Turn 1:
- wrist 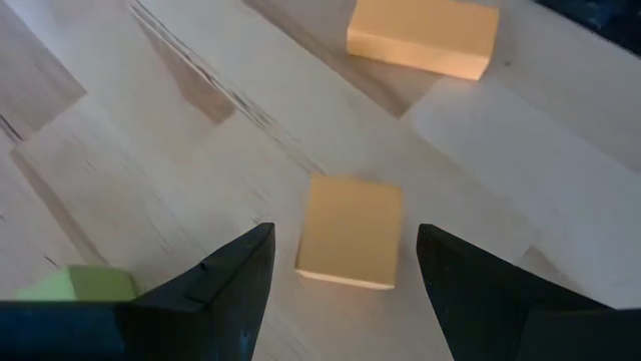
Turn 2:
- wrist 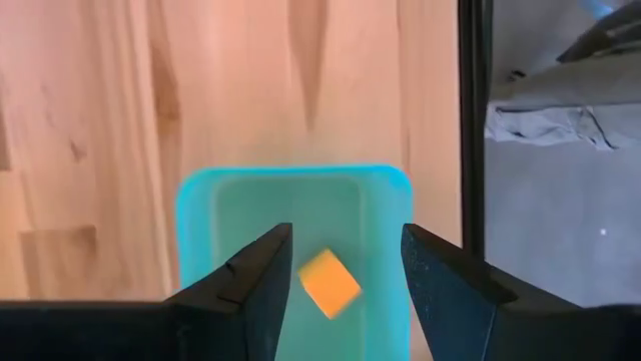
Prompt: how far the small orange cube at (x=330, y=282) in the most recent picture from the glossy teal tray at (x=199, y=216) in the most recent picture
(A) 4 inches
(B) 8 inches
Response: (A) 4 inches

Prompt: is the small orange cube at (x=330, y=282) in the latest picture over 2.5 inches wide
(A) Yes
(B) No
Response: (B) No

